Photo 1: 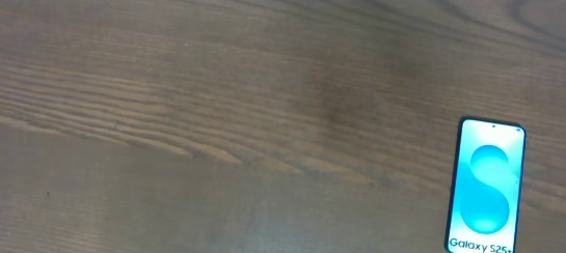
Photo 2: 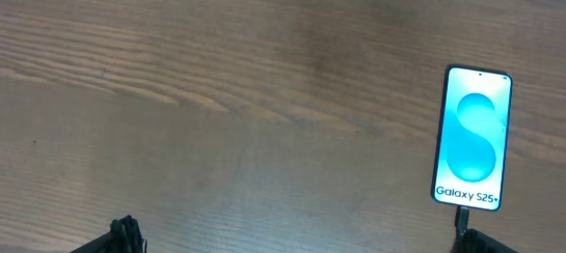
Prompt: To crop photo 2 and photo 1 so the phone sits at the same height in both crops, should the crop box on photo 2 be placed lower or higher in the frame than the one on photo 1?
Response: Higher

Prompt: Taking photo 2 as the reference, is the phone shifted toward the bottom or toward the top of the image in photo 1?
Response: Toward the bottom

